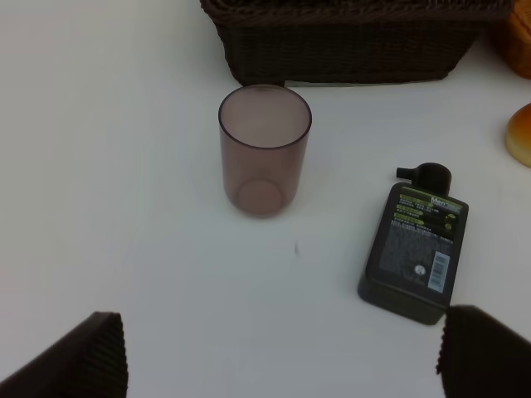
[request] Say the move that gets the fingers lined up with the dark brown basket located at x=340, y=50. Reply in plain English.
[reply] Move the gripper 6.7 cm to the right and 2.0 cm up.
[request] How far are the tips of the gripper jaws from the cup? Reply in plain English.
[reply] Around 24.0 cm to the cup.
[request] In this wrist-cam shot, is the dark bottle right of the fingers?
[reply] yep
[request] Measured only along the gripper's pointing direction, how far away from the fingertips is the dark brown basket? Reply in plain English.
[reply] The dark brown basket: 40.2 cm.
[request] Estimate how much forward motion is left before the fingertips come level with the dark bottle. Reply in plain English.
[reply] 24.2 cm.
